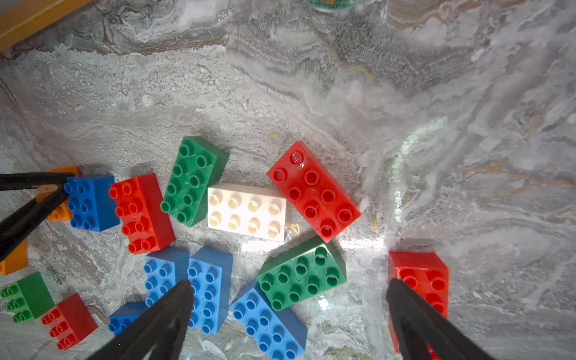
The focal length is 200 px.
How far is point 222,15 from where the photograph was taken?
153 mm

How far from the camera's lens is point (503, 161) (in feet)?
0.420

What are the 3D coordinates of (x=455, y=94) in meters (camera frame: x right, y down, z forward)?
(0.106, -0.048, 0.128)

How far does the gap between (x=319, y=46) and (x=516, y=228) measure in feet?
0.569

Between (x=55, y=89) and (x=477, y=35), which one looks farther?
(x=55, y=89)

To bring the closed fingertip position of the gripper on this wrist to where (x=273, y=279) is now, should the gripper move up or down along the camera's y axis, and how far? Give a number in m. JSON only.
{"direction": "down", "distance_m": 0.025}

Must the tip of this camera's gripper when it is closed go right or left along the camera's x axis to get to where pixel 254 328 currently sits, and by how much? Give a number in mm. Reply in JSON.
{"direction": "left", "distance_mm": 28}

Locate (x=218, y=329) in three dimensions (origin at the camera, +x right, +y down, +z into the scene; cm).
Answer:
(-6.3, 12.9, 18.2)

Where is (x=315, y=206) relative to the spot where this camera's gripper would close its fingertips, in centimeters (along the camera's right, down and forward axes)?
(1.8, -3.2, 4.2)

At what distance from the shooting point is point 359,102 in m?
0.141

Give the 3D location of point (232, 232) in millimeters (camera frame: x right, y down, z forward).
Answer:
(-51, 47, 183)

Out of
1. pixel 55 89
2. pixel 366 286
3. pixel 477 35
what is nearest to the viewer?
pixel 477 35

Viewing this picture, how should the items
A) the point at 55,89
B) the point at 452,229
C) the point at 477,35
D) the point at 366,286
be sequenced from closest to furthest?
the point at 477,35
the point at 452,229
the point at 366,286
the point at 55,89

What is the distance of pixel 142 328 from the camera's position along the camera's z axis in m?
0.066

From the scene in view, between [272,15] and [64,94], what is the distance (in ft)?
0.719

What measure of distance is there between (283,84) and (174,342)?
0.497 feet

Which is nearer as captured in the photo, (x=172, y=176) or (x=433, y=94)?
(x=433, y=94)

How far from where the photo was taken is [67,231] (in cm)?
23.0

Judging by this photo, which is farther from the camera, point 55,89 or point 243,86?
point 55,89

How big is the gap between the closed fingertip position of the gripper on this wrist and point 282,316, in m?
0.093

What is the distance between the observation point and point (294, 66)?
0.483 feet

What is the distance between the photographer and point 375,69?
0.136 m

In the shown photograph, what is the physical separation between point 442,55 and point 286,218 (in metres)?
0.143

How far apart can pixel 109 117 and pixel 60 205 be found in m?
0.094

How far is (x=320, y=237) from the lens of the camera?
0.143m

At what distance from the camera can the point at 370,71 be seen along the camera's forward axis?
0.449 feet

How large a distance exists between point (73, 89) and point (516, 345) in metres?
0.420
